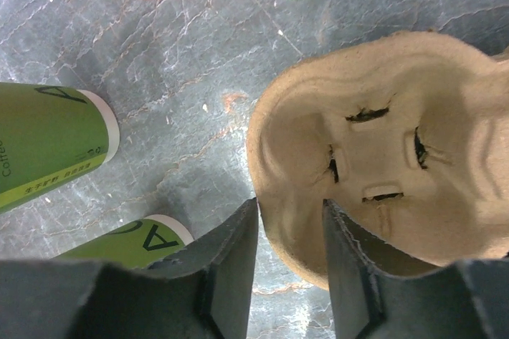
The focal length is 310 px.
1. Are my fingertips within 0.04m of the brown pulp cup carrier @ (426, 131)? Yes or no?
no
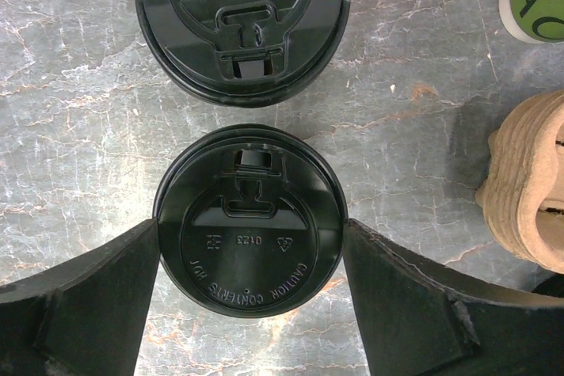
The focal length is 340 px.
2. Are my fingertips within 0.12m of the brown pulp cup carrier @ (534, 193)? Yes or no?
no
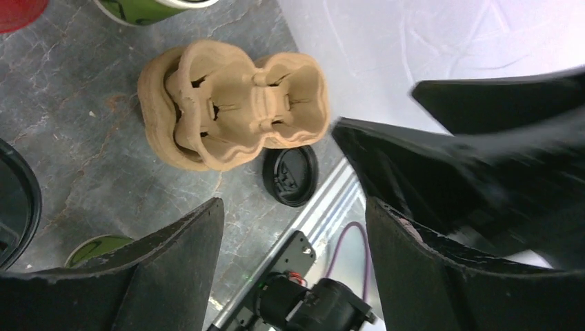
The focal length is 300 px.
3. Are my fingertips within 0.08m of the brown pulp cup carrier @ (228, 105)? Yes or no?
no
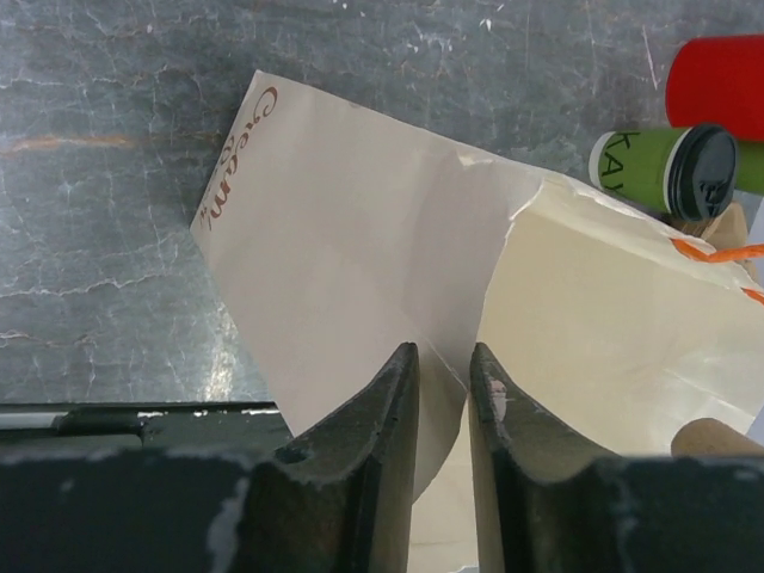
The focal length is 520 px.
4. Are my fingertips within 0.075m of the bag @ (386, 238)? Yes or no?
yes
